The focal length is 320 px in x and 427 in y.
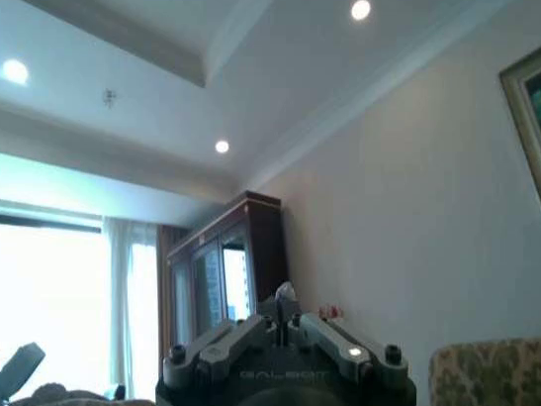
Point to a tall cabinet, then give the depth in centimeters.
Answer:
[225,282], 294.1 centimeters

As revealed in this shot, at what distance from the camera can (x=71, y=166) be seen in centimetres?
256.2

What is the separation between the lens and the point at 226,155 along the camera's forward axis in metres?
3.25

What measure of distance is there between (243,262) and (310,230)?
0.61 m

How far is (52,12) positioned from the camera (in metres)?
1.74

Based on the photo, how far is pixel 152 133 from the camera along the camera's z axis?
2765 mm

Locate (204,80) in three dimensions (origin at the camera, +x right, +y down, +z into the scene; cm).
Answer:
(-49.9, -68.6, 239.4)

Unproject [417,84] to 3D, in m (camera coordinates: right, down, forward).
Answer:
(1.004, -0.607, 2.241)

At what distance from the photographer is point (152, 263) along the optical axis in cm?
385.5

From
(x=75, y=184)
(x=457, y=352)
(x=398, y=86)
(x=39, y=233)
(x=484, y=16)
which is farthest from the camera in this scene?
(x=39, y=233)

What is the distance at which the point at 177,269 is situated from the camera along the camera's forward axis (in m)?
3.69

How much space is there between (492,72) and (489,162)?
399 mm

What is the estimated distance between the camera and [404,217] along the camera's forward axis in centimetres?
221.0

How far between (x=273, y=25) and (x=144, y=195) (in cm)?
182.4

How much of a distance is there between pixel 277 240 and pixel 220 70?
1.22 metres

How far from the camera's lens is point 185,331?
3.42 m

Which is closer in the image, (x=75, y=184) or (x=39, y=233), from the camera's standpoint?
(x=75, y=184)

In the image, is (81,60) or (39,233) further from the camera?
(39,233)
